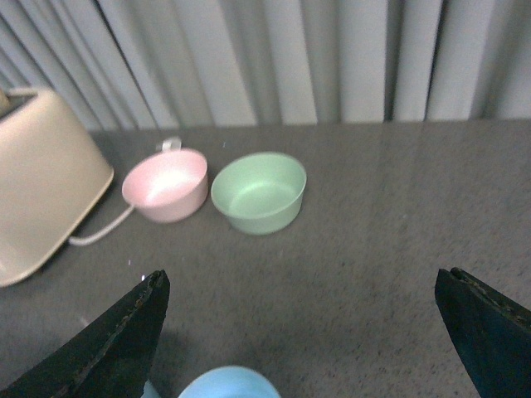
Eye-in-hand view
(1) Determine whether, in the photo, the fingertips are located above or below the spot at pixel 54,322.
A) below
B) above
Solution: B) above
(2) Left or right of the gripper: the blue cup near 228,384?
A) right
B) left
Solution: B) left
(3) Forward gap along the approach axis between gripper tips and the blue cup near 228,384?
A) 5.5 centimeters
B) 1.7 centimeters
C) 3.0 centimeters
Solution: A) 5.5 centimeters
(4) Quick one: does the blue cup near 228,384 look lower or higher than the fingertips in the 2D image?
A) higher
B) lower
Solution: B) lower
